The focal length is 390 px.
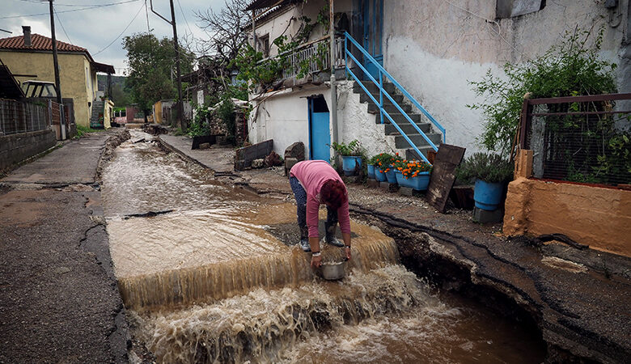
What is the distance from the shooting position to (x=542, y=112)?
525 cm

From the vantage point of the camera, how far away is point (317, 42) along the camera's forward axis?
33.9ft

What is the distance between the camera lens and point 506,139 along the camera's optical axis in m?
5.83

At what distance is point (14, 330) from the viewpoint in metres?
2.90

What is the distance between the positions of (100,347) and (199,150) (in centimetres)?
1514

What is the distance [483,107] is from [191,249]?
5.95m

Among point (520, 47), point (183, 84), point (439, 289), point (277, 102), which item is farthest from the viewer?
point (183, 84)

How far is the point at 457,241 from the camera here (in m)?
5.18

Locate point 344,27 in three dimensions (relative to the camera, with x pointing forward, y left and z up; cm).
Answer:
(1105, -81, 437)

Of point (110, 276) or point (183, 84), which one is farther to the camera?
point (183, 84)

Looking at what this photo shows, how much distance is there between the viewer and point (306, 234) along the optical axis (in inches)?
204

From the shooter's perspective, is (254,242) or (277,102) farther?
(277,102)

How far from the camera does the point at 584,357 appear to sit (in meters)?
3.11

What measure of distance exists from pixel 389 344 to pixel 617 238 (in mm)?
2759

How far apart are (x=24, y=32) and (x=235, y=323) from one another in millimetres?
34174

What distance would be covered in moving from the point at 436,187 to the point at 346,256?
299cm

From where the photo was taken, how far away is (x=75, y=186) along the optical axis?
324 inches

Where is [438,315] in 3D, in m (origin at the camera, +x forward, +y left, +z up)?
(4.71, -1.47, -1.61)

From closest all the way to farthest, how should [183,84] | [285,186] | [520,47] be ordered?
1. [520,47]
2. [285,186]
3. [183,84]

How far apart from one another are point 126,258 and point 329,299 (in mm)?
2558

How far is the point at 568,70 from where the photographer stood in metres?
5.31

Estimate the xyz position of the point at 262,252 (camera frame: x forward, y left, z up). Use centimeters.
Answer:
(507, 68, -92)

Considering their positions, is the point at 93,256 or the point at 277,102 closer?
the point at 93,256
